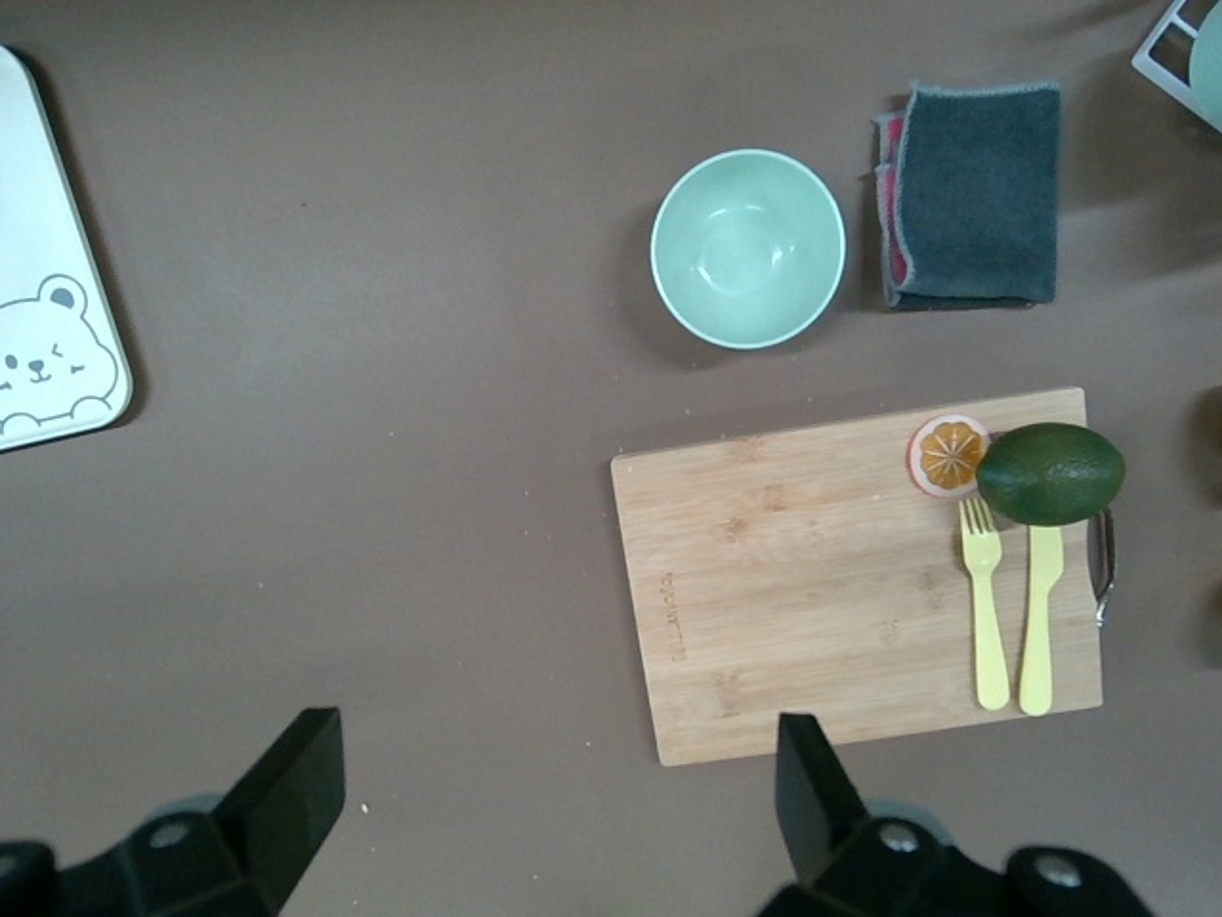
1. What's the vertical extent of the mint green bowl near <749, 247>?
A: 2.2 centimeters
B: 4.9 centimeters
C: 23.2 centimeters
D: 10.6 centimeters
B
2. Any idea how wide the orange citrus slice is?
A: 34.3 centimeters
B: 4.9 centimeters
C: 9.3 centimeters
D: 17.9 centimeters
B
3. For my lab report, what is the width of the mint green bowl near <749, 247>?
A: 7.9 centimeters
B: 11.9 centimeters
B
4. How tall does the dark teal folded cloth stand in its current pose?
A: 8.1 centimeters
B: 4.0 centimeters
B
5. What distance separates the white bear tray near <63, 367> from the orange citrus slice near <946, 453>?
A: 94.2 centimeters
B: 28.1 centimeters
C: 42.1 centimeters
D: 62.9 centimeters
D
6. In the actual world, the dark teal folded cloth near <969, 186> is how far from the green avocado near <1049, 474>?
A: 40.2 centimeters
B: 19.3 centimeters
B
